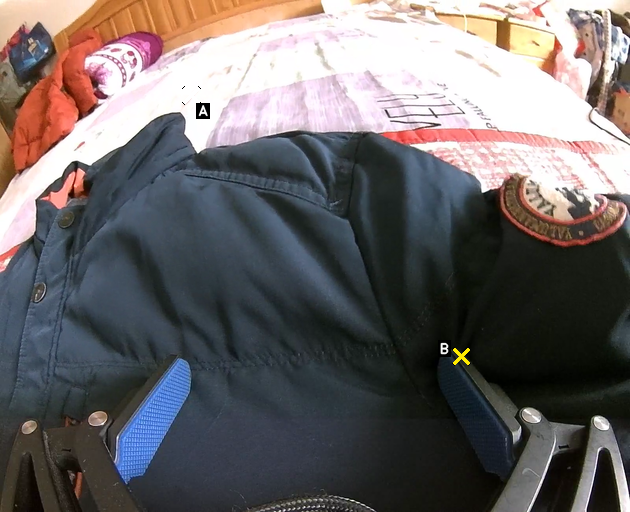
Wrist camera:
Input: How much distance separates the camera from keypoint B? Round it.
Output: 3 inches
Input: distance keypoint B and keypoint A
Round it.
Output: 20 inches
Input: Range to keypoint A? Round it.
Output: 14 inches
